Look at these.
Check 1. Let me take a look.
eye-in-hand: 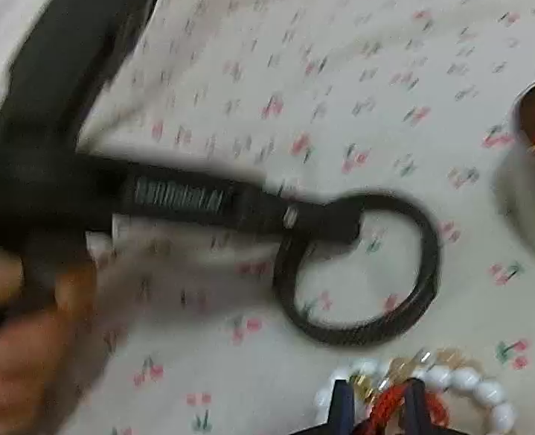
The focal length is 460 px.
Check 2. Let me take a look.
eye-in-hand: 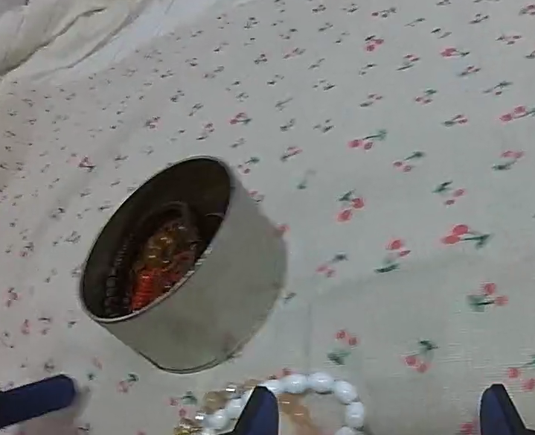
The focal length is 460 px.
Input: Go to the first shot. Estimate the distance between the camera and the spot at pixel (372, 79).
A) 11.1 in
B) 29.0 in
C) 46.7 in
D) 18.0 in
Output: A) 11.1 in
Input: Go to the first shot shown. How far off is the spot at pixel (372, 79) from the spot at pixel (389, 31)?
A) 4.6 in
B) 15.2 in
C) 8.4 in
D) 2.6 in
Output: D) 2.6 in
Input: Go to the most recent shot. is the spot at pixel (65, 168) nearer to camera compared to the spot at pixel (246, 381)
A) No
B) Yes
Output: A) No
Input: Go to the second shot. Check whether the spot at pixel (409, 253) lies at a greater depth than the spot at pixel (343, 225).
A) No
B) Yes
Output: A) No
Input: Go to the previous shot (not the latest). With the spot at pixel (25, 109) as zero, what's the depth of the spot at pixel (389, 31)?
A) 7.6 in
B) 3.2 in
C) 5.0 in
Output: A) 7.6 in
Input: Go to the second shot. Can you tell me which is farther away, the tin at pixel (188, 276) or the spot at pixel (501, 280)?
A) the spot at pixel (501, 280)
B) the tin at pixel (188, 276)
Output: B) the tin at pixel (188, 276)
